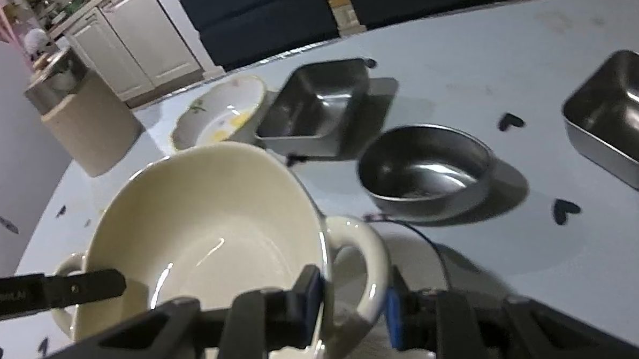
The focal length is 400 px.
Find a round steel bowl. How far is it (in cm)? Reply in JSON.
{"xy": [424, 167], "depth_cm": 36.2}
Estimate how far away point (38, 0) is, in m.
2.533
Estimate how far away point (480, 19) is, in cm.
50.9
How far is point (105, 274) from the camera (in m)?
0.189
